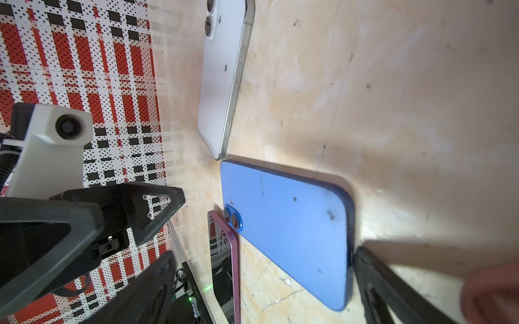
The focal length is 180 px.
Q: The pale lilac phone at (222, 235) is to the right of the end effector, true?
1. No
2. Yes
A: 1
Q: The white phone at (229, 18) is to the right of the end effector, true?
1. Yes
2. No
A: 2
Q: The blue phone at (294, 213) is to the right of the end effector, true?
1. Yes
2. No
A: 1
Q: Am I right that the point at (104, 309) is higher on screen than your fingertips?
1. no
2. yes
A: 1
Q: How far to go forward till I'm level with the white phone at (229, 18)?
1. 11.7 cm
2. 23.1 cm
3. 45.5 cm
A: 1
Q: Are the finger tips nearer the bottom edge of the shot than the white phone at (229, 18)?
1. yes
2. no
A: 1
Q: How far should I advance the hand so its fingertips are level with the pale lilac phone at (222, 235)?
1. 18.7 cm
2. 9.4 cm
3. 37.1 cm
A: 2
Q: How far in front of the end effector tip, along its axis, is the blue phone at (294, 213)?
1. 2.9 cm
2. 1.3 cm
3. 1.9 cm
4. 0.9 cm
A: 1
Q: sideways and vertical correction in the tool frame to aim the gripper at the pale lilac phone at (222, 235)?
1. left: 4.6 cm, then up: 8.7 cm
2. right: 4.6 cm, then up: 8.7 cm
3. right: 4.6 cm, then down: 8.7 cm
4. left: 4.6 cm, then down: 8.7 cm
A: 4
